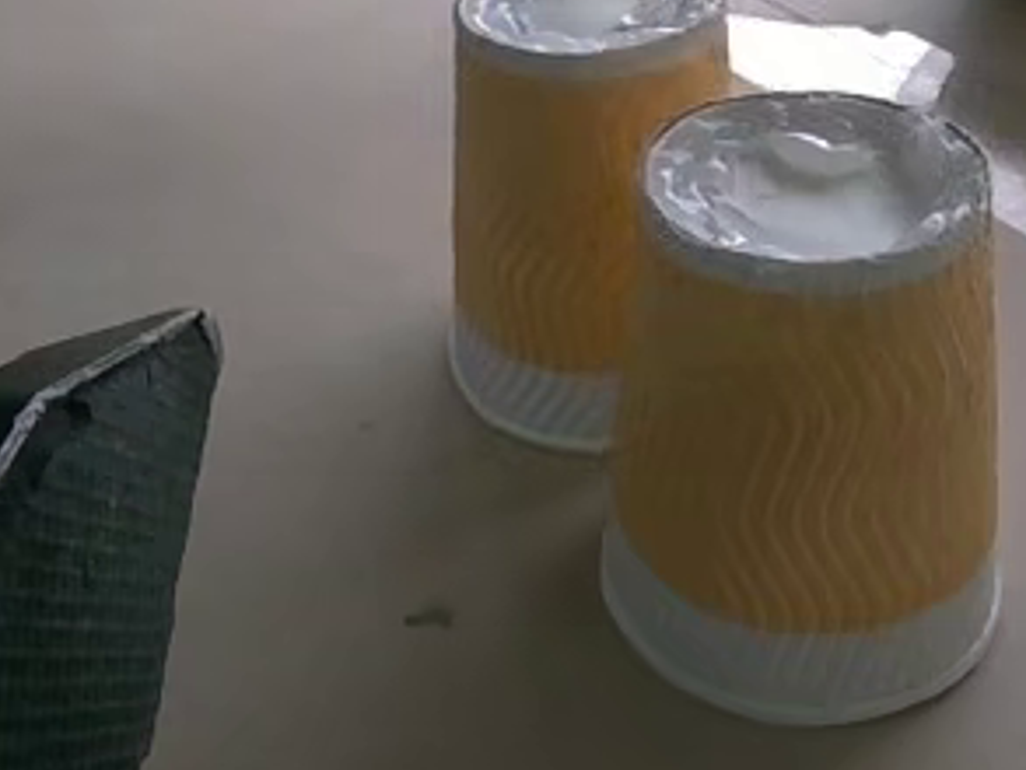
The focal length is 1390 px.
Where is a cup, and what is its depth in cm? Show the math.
Pixel: (800, 565)
Edge pixels: (800, 96), (800, 722)
Size in pixels = 722 - 96 = 626 px
Real size ≈ 10.1 cm
Depth = focal length × real size / size in pixels = 1390 × 10.1 / 626 = 22.4 cm
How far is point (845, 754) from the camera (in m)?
0.22
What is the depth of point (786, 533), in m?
0.21
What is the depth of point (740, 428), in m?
0.20
